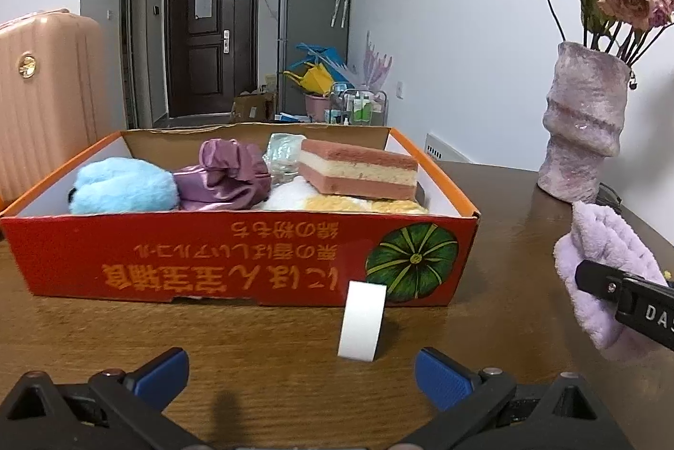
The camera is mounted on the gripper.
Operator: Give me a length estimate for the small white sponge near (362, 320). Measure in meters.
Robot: 0.044 meters
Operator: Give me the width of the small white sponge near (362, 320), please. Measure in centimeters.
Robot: 2.1 centimeters
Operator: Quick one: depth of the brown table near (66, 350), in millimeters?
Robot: 185 millimeters
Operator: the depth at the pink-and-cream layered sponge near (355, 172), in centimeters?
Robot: 23.0 centimeters
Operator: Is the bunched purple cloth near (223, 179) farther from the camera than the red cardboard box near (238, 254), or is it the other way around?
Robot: the bunched purple cloth
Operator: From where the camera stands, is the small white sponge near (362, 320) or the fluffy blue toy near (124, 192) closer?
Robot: the small white sponge
